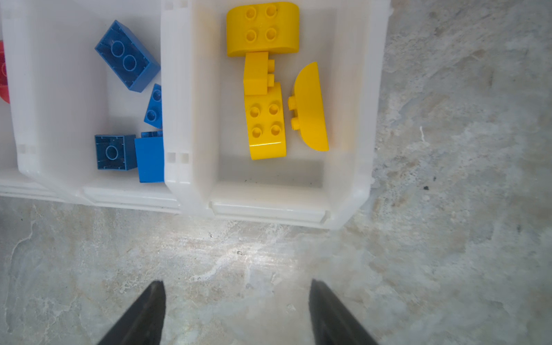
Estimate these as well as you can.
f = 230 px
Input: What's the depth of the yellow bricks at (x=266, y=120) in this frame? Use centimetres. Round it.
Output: Approximately 20 centimetres.
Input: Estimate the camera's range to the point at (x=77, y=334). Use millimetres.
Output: Looks like 267 millimetres.
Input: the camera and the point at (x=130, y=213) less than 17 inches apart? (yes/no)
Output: Yes.
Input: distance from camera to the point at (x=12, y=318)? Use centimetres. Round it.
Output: That's 27 centimetres.
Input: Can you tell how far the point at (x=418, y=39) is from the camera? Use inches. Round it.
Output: Approximately 8 inches.
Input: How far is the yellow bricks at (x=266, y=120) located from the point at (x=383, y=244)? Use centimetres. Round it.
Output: That's roughly 16 centimetres.
